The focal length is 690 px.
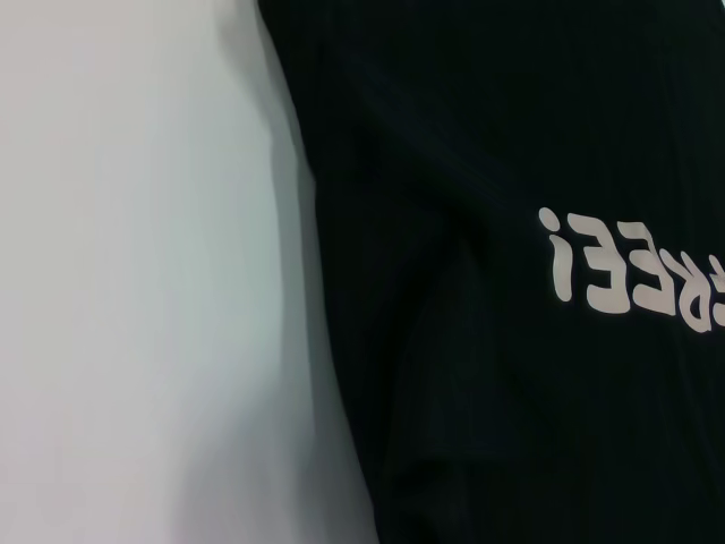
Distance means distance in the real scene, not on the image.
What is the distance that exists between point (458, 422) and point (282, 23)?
0.544 ft

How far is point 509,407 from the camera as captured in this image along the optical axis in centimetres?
25.9

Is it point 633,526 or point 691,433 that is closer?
point 633,526

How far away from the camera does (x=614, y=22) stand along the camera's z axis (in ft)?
1.51

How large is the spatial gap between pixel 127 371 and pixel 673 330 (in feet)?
0.92

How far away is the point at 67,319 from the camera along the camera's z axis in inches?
7.31

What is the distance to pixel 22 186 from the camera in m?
0.19

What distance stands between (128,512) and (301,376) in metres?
0.07

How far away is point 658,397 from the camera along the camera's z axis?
1.071ft

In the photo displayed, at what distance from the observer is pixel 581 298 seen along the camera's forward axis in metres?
0.32

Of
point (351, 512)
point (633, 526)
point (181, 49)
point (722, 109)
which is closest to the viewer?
point (351, 512)

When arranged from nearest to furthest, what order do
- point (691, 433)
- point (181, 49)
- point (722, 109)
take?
point (181, 49) < point (691, 433) < point (722, 109)

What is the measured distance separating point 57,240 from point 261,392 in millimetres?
73

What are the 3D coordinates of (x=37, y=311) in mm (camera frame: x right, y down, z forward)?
(-83, 9, 182)

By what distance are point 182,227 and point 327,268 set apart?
0.05m

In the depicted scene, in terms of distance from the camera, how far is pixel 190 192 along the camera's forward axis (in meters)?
0.22

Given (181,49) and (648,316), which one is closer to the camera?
(181,49)

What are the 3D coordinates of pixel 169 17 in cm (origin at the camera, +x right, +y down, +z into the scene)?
(-6.6, -9.2, 24.7)

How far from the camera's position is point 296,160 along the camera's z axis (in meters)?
0.26

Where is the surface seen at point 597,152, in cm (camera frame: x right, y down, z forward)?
(13.4, -6.8, 38.4)

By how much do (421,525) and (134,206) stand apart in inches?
5.14

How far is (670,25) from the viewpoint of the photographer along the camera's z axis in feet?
1.69

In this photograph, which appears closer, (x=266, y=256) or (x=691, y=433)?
(x=266, y=256)
